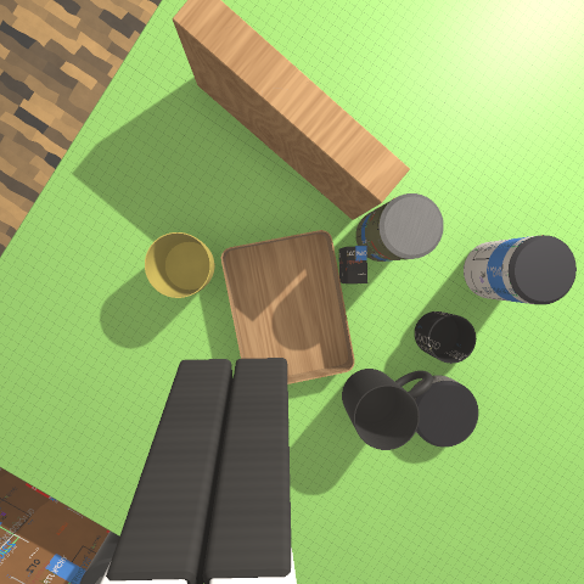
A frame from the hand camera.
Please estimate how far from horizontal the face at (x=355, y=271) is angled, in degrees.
Approximately 0°.
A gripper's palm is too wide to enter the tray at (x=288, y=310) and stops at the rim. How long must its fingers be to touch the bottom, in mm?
Approximately 33 mm.
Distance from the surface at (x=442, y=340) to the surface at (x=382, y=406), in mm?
Approximately 117 mm.
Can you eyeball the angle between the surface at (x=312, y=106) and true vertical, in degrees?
Approximately 90°.
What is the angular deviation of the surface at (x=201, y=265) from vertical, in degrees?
Approximately 90°.
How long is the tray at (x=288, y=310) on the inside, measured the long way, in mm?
Approximately 173 mm.
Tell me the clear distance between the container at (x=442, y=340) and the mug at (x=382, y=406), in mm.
Approximately 19 mm.
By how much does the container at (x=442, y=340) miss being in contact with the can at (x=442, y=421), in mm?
Approximately 26 mm.
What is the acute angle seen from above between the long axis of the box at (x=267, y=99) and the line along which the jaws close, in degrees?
Approximately 41°.
